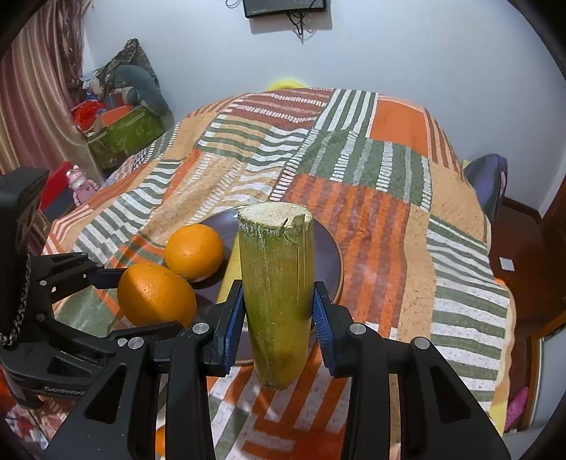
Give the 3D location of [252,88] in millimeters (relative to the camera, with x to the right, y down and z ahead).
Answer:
(-140, -831, 1044)

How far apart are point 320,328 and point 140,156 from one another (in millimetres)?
978

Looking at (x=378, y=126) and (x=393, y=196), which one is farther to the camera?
(x=378, y=126)

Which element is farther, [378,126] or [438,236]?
[378,126]

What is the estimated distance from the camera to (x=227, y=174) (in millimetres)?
338

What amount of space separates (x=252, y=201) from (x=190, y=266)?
0.440 ft

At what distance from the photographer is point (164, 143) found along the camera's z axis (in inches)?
17.62

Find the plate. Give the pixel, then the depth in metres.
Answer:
(328, 255), 0.206 metres

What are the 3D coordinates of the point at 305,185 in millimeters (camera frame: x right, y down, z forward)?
(39, -67, 293)

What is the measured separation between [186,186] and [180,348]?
301 millimetres

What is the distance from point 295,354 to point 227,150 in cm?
34.4

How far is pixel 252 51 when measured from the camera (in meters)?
0.856

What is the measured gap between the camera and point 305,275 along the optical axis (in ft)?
0.311

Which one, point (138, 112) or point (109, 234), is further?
point (138, 112)

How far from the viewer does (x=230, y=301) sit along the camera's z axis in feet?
0.314

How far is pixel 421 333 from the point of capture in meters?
0.145

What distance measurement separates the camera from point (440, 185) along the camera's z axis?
0.260 metres

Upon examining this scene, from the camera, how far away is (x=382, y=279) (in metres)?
0.188
